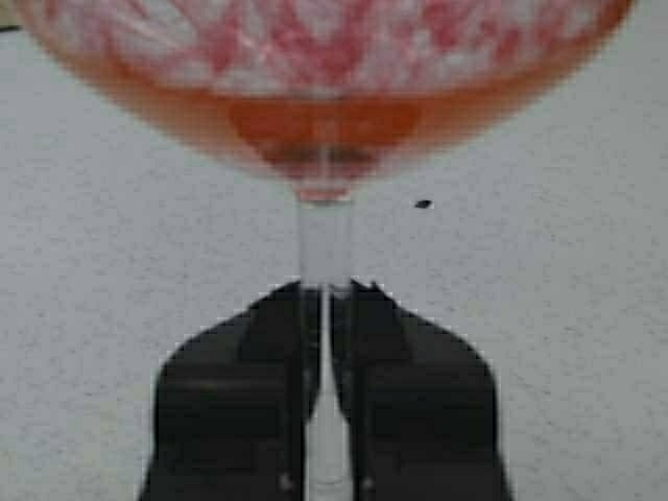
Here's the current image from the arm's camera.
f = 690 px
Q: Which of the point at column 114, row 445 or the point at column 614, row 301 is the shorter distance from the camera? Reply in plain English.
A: From the camera's viewpoint, the closer of the point at column 114, row 445 and the point at column 614, row 301 is the point at column 114, row 445.
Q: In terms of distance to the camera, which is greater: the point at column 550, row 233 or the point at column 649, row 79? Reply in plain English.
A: Comparing the point at column 649, row 79 and the point at column 550, row 233, the more distant object is the point at column 649, row 79.
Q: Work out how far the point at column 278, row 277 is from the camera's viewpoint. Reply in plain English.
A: The camera sees the point at column 278, row 277 at a depth of 24.5 centimetres.
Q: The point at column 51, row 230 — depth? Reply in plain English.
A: The z-distance from the camera to the point at column 51, row 230 is 27.6 centimetres.
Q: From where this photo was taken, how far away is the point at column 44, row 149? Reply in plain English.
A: In this image, the depth of the point at column 44, row 149 is roughly 34.9 centimetres.
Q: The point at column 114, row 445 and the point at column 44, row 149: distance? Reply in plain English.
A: distance from the point at column 114, row 445 to the point at column 44, row 149 is roughly 22.2 centimetres
